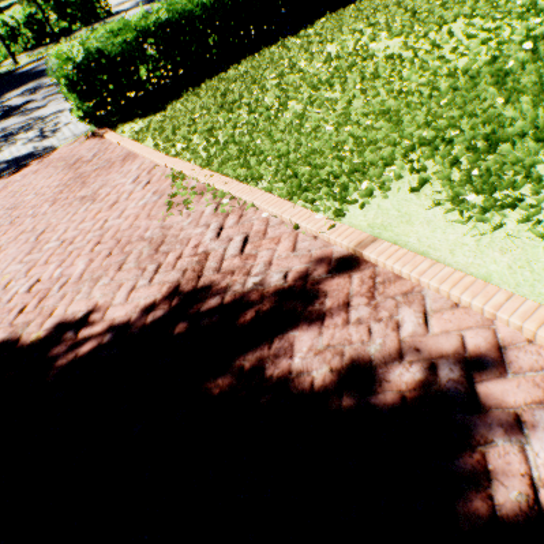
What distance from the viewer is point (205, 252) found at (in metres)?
4.02

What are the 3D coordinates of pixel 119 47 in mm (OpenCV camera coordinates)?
(-3298, -4865, 8799)

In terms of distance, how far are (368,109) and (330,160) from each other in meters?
1.23

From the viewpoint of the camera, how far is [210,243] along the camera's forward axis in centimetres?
412

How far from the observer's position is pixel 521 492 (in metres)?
1.95

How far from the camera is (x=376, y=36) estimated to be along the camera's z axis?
24.4 ft

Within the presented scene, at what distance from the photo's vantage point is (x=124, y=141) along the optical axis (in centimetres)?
789

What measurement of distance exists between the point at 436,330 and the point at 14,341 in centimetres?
356

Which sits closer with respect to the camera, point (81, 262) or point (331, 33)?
point (81, 262)

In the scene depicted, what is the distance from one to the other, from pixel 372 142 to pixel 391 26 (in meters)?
4.64

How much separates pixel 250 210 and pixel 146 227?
1.30 metres

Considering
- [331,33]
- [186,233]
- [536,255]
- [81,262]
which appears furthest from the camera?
[331,33]

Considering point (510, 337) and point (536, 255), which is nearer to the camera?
point (510, 337)

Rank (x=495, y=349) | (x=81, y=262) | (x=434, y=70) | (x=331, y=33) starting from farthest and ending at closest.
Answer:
(x=331, y=33) → (x=434, y=70) → (x=81, y=262) → (x=495, y=349)

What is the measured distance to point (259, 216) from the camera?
4202mm

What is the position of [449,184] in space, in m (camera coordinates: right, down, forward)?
(1.41, -0.71, 3.50)

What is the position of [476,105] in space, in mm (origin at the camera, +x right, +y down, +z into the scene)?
(1834, -1506, 3872)

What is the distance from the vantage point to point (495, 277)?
278 centimetres

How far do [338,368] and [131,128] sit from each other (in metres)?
7.89

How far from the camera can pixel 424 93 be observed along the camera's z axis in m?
4.85

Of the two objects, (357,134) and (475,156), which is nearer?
(475,156)

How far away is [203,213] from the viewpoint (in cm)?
461

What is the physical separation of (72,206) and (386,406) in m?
5.47
